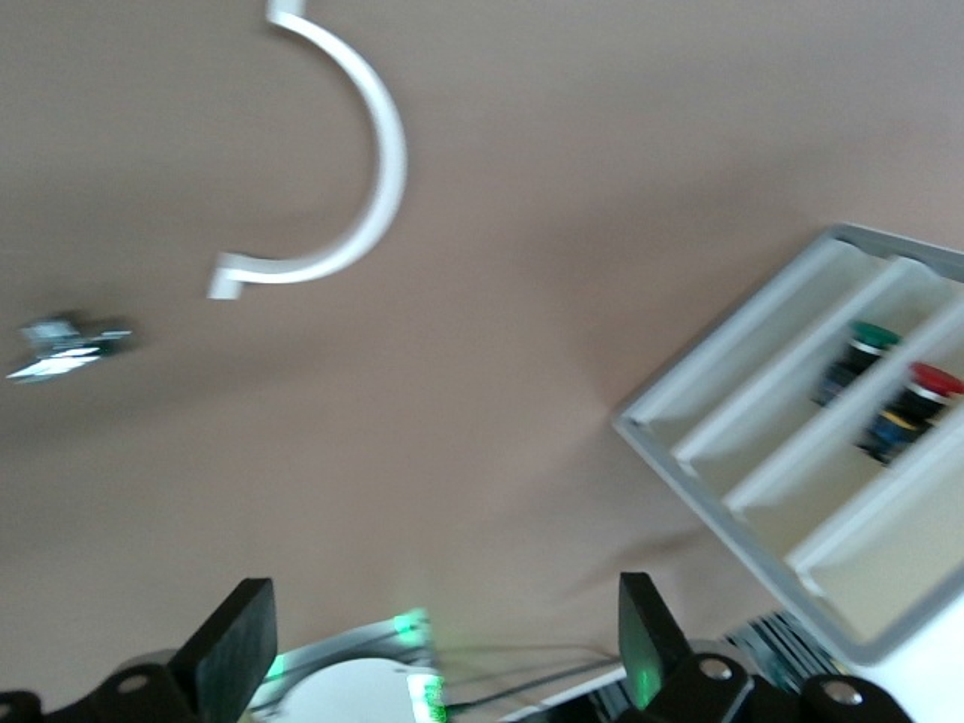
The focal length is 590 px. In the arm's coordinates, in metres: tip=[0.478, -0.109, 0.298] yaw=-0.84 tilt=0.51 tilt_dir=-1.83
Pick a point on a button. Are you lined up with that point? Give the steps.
Button: pixel (921, 402)
Going straight down, the gripper lands at: (346, 260)
Error right in the image: about 0.385 m
Error up in the image: about -0.101 m
Image right, in the arm's axes = (cos(yaw), sin(yaw)) = (cos(-0.84), sin(-0.84)) = (0.667, -0.745)
Image up, in the arm's axes = (-sin(yaw), cos(yaw)) = (0.745, 0.667)
Move = error right * image right + error up * image up = 0.385 * (0.667, -0.745) + (-0.101) * (0.745, 0.667) = (0.182, -0.354) m
Goal = tip + move = (0.478, -0.109) + (0.182, -0.354) = (0.660, -0.463) m
Length of the move = sqrt(0.182^2 + (-0.354)^2) = 0.398 m
Lined up (within 0.02 m)? 0.398 >= 0.02, so no
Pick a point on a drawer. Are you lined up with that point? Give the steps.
Drawer: pixel (800, 454)
Going straight down, the gripper lands at: (346, 260)
Error right in the image: about 0.297 m
Error up in the image: about -0.135 m
Image right, in the arm's axes = (cos(yaw), sin(yaw)) = (cos(-0.84), sin(-0.84)) = (0.667, -0.745)
Image up, in the arm's axes = (-sin(yaw), cos(yaw)) = (0.745, 0.667)
Move = error right * image right + error up * image up = 0.297 * (0.667, -0.745) + (-0.135) * (0.745, 0.667) = (0.098, -0.311) m
Goal = tip + move = (0.478, -0.109) + (0.098, -0.311) = (0.576, -0.420) m
Length of the move = sqrt(0.098^2 + (-0.311)^2) = 0.326 m
Lined up (within 0.02 m)? 0.326 >= 0.02, so no
